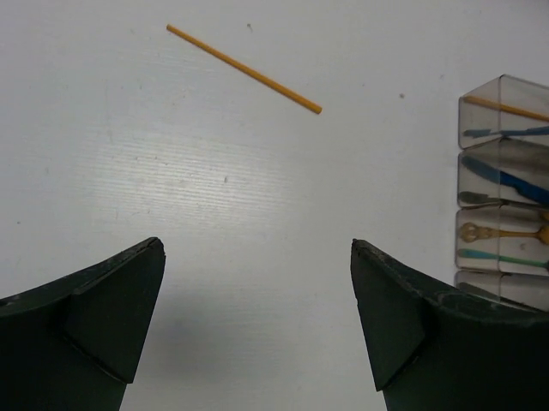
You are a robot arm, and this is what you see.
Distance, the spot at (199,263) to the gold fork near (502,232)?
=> 395 millimeters
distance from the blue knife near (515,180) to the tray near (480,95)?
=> 134 millimeters
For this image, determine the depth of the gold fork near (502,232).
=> 443 millimeters
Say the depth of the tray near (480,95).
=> 418 millimeters
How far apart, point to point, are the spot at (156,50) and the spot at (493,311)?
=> 371 millimeters
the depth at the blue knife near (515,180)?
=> 460 millimeters
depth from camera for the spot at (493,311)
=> 70 millimeters
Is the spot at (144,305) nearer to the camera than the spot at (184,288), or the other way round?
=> the spot at (144,305)
